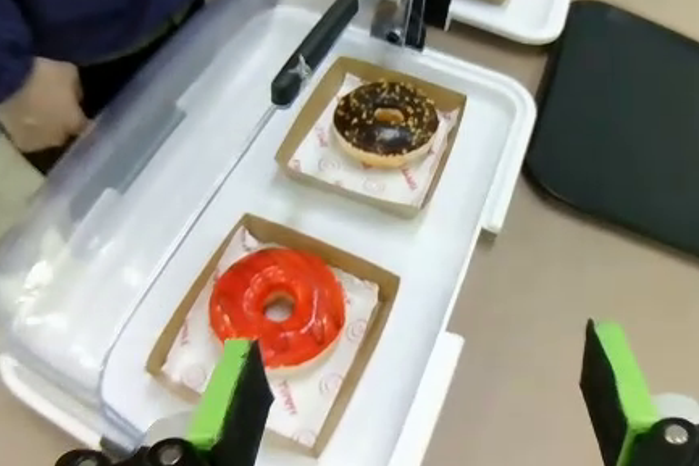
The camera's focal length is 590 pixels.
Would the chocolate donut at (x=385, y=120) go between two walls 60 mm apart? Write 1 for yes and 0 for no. 0
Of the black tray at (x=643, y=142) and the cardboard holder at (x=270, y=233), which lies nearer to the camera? The cardboard holder, by the look of it.
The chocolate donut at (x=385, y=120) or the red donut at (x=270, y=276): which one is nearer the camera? That would be the red donut.
